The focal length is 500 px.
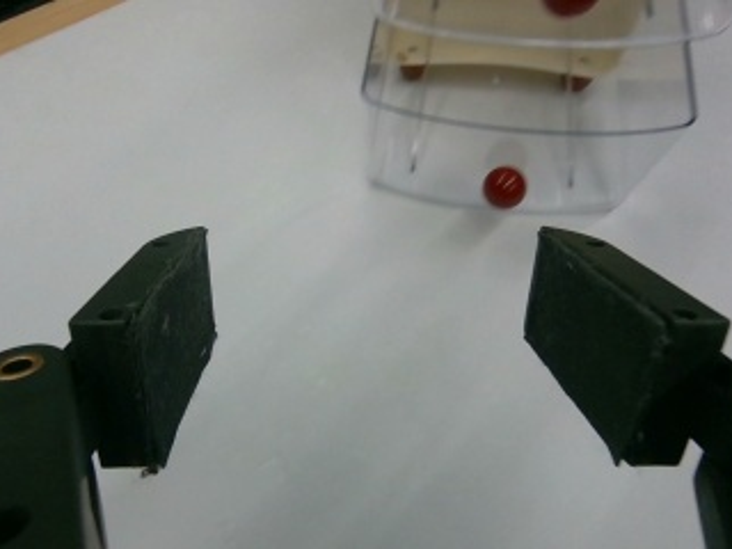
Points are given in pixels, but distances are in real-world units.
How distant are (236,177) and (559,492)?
0.20 metres

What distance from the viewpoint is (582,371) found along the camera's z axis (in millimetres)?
91

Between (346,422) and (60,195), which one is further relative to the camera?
(60,195)

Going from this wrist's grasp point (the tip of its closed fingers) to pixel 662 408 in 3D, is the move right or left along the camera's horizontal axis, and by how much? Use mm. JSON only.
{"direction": "right", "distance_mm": 42}

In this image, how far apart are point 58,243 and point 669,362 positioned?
248 millimetres

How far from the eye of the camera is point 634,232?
234 mm

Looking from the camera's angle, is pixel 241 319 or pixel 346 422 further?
pixel 241 319

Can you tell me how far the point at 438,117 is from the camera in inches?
11.22

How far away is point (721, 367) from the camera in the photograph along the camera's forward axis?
0.248 feet

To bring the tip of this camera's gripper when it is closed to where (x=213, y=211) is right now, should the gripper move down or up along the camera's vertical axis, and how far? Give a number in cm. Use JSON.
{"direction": "up", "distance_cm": 3.3}

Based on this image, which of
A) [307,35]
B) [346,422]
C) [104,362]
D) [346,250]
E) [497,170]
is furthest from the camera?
[307,35]

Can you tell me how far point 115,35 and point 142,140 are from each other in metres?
0.13

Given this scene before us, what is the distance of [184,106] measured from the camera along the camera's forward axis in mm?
293

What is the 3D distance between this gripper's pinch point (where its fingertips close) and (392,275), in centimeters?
10.7

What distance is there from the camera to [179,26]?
1.150 feet

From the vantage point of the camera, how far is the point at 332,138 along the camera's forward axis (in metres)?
0.28

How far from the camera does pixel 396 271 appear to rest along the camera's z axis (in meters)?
0.22

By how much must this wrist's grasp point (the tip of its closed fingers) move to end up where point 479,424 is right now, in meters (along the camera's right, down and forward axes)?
(0.037, 0.052, 0.069)

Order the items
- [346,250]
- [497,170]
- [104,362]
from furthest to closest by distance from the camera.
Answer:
1. [346,250]
2. [497,170]
3. [104,362]

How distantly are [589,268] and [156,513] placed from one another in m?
0.15

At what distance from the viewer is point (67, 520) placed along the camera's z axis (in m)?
0.05

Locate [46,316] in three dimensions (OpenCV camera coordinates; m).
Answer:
(-0.137, 0.018, 0.205)

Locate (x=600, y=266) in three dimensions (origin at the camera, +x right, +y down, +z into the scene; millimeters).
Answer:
(41, -1, 89)

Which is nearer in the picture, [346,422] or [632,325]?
[632,325]

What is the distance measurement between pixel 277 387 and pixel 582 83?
0.796 feet

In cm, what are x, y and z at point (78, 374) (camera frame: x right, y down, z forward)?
(-4.2, 1.5, 7.0)

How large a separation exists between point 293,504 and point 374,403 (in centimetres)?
4.5
